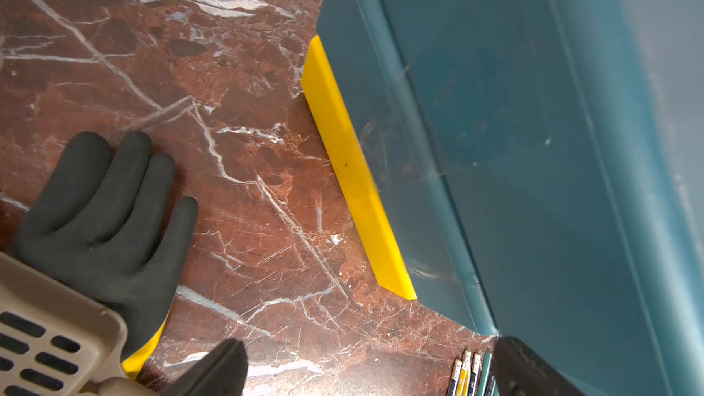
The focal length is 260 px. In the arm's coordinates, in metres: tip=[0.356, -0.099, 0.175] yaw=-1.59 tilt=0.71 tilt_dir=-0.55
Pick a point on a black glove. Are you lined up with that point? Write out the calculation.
Black glove: pixel (86, 237)
Going straight down, the gripper lands at: (299, 282)
Error right in the picture ≈ -0.144 m
Error up in the picture ≈ 0.040 m
Picture right, in the arm's axes = (cos(yaw), sin(yaw)) = (cos(-1.59), sin(-1.59)) = (-0.019, -1.000)
Picture up, in the arm's axes = (-sin(yaw), cos(yaw)) = (1.000, -0.019)
Move = error right · picture right + error up · picture up = -0.144 · (-0.019, -1.000) + 0.040 · (1.000, -0.019) = (0.043, 0.143) m
New position = tip + move = (0.356, -0.099) + (0.043, 0.143) = (0.399, 0.044) m
Distance to move = √(0.043² + 0.143²) = 0.149 m
Lined up (within 0.02 m)? 0.149 ≥ 0.02, so no
